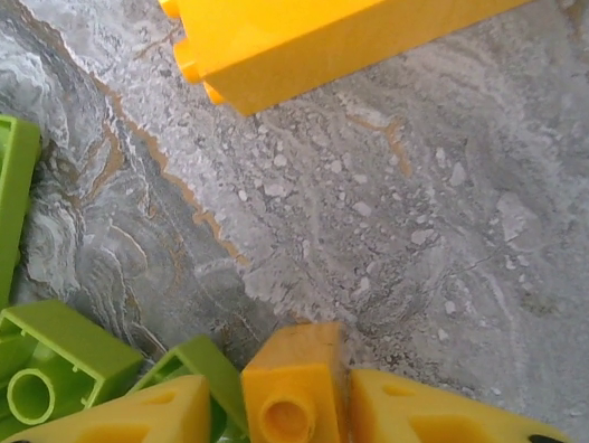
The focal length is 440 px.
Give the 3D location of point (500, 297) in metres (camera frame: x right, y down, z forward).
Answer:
(0.049, 0.018, 0.105)

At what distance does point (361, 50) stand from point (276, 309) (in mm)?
66

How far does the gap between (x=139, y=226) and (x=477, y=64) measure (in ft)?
0.319

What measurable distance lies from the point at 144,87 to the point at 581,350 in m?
0.129

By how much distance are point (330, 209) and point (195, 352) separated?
1.89 inches

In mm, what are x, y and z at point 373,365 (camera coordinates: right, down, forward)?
(20, 36, 109)

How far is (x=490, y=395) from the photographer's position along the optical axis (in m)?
0.105

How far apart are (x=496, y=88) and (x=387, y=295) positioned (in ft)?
0.185

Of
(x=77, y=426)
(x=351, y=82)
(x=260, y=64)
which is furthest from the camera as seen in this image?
(x=351, y=82)

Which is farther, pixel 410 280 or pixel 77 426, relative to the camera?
pixel 410 280

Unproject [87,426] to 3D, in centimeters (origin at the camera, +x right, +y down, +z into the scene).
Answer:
(-3.3, 3.2, 6.7)

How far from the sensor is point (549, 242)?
10.4 centimetres

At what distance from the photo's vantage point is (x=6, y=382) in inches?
4.25

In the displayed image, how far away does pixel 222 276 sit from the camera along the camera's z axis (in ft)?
0.382

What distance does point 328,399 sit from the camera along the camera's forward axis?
74 millimetres

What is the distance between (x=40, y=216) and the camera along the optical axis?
126mm

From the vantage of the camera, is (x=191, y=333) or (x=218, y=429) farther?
(x=191, y=333)

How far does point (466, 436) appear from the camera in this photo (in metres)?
0.070

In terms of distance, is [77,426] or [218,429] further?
[218,429]

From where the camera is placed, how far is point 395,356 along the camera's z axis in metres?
0.109

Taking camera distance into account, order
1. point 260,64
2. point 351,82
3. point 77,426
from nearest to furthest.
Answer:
point 77,426 → point 260,64 → point 351,82

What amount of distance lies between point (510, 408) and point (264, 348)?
6.1 centimetres

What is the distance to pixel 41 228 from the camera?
126 mm
